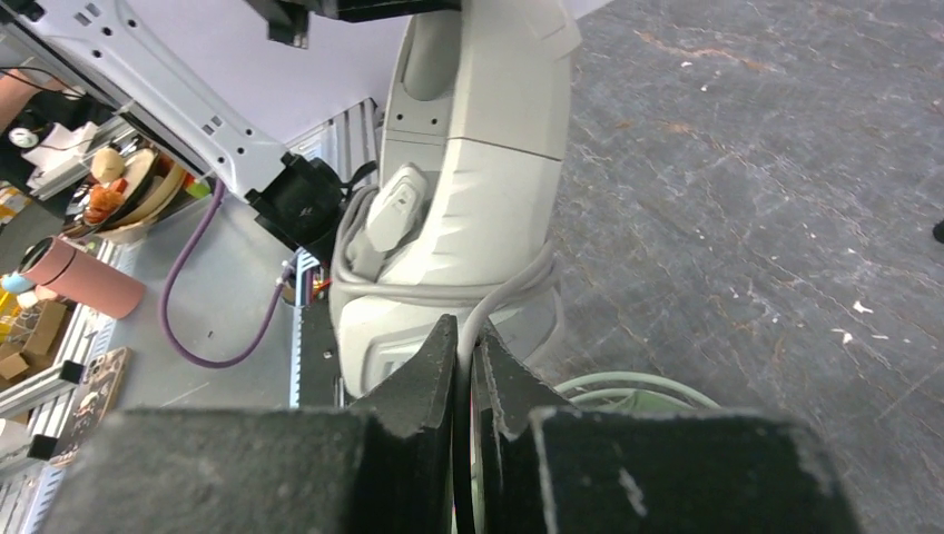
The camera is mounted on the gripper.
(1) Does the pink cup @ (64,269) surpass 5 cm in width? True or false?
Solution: True
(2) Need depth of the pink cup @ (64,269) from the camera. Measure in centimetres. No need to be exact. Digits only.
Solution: 64
